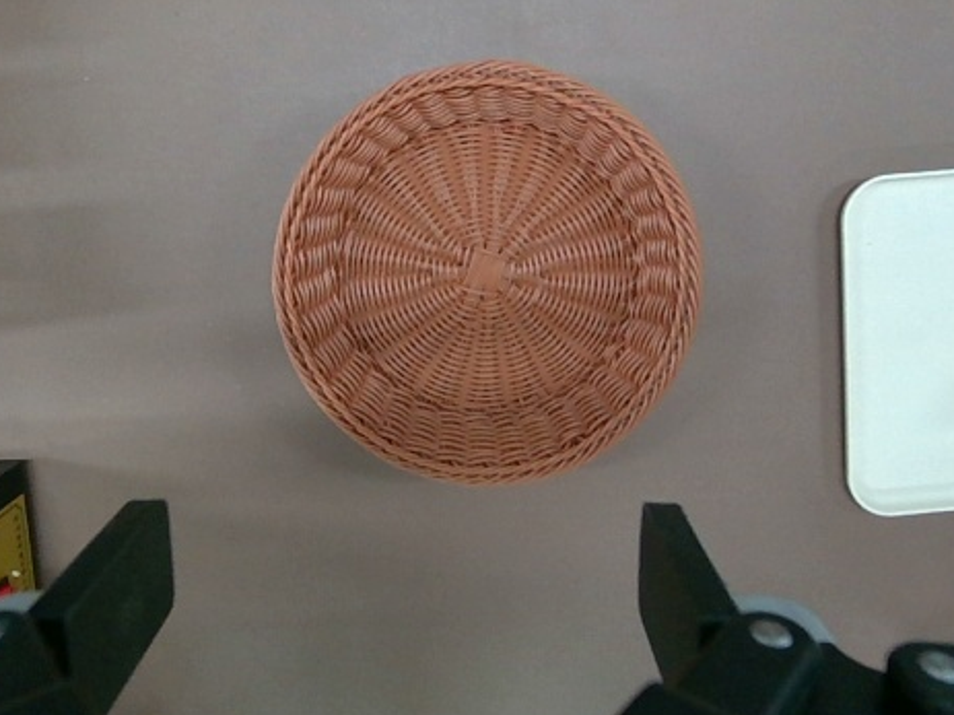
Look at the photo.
Q: Advance the TCP 1 meter along its approach direction: would it remain short of the basket near <487, 270>? Return a boolean.
A: False
Q: Find the left/right offset of the basket near <487, 270> relative to the tips of the gripper. (Unit: m) Reply in plain English.
A: That's 0.026 meters right.
